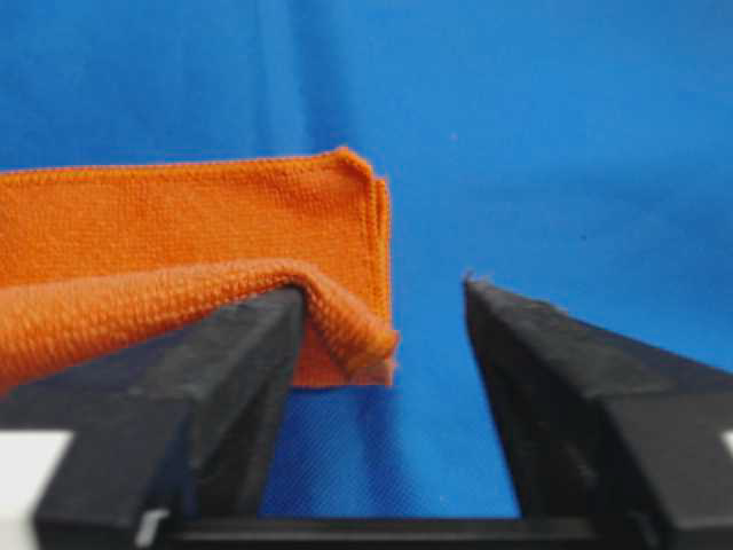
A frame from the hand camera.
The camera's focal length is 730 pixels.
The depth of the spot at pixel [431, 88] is twenty-nine centimetres.
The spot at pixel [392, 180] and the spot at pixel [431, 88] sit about five centimetres from each other.
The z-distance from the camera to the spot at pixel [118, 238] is twenty-four centimetres.
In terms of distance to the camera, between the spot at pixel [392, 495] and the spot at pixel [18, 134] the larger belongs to the spot at pixel [18, 134].
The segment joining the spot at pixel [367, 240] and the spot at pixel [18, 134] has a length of fourteen centimetres.
